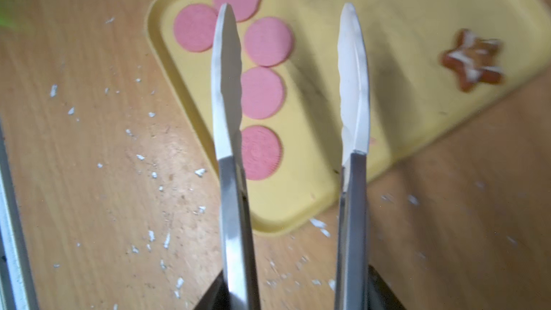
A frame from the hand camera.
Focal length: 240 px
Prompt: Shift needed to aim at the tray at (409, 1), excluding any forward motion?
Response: right 10.5 centimeters, up 9.5 centimeters

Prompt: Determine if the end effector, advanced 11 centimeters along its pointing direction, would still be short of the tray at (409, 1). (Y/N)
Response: Y

